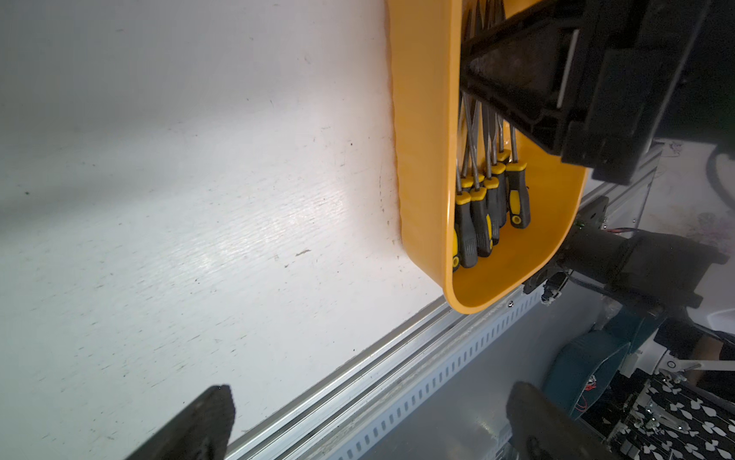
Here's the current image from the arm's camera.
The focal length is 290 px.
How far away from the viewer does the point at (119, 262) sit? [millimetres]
~143 millimeters.
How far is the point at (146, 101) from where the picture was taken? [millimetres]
~129 millimeters.
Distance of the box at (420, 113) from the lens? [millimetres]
~164 millimeters.
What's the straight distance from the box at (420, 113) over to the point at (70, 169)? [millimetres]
~163 millimeters.
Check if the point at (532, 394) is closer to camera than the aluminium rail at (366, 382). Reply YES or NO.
YES.
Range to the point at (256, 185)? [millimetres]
~166 millimeters.
